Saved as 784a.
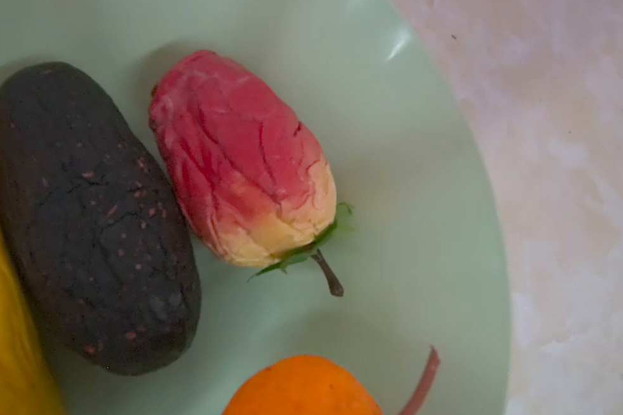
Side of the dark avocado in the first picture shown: left.
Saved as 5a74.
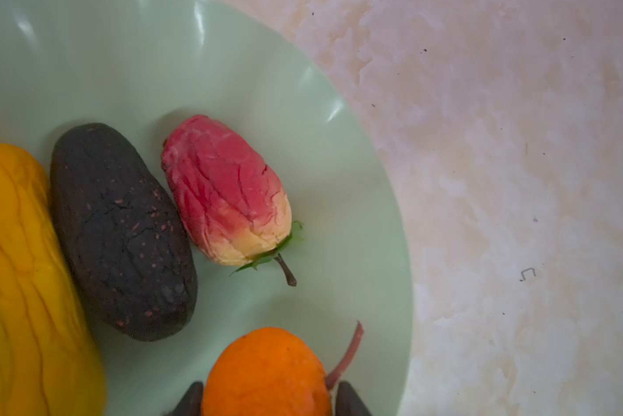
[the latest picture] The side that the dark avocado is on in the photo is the left.
